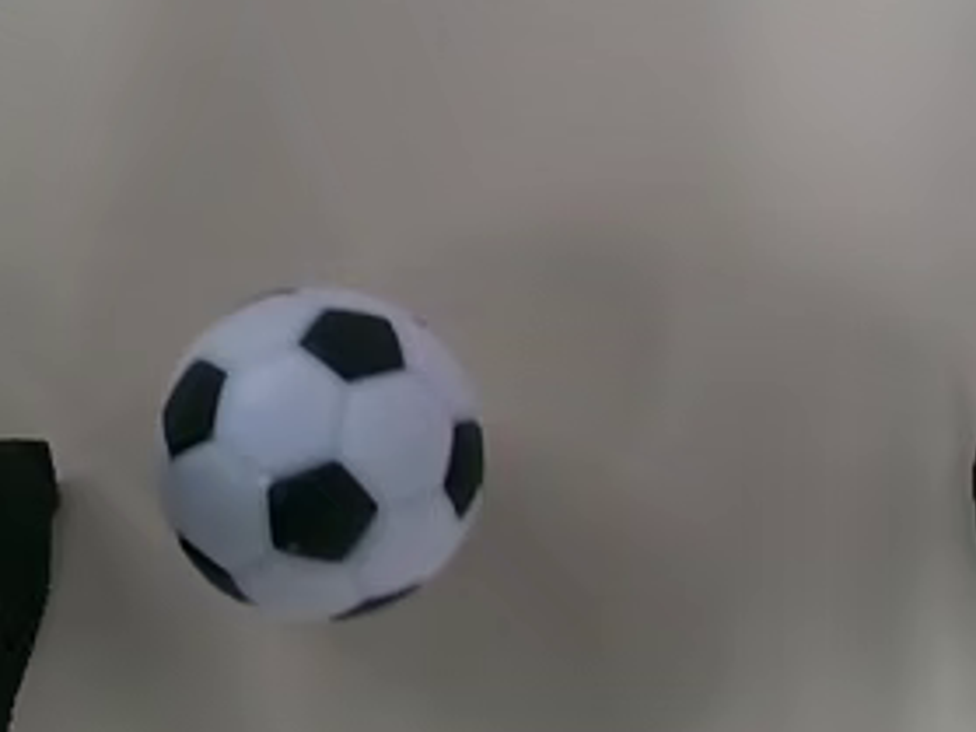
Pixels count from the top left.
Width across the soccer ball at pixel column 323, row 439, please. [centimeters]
Probably around 2.1cm.
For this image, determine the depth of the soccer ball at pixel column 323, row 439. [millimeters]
87mm from the camera.
